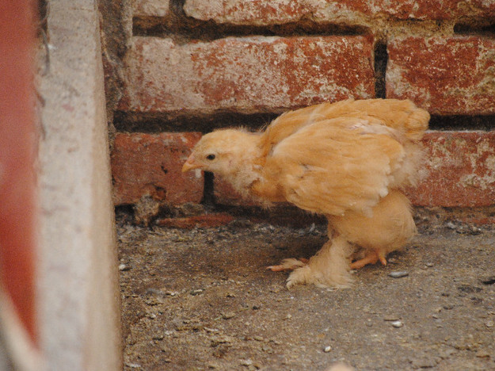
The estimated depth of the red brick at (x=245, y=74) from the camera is 21.6 in.
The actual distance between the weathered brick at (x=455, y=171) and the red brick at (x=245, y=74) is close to 6.3 in.
